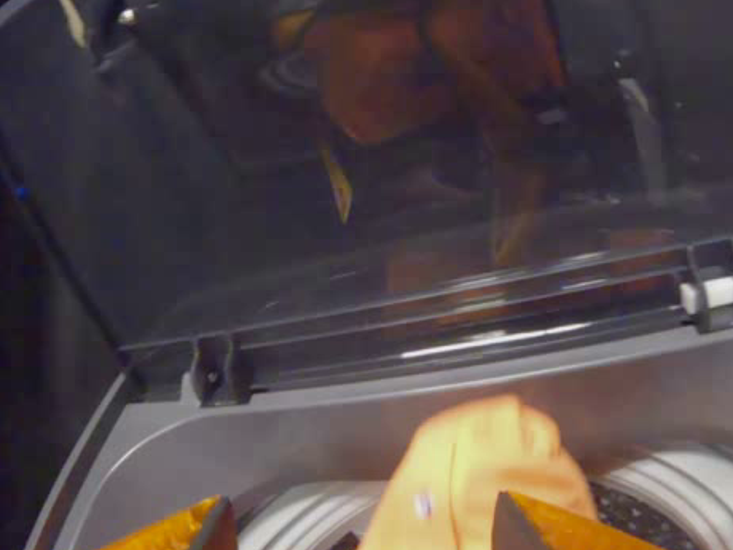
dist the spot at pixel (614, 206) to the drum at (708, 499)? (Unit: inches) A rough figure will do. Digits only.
6
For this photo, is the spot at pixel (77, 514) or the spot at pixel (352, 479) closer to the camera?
spot at pixel (77, 514)
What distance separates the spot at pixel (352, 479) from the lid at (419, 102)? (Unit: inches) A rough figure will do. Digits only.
7
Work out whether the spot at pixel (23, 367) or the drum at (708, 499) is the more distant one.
spot at pixel (23, 367)
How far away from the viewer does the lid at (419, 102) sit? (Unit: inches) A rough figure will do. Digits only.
7
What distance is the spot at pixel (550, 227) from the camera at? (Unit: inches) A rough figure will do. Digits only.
7
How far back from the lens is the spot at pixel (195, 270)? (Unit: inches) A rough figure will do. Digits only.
8
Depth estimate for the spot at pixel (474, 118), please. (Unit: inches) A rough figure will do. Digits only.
7
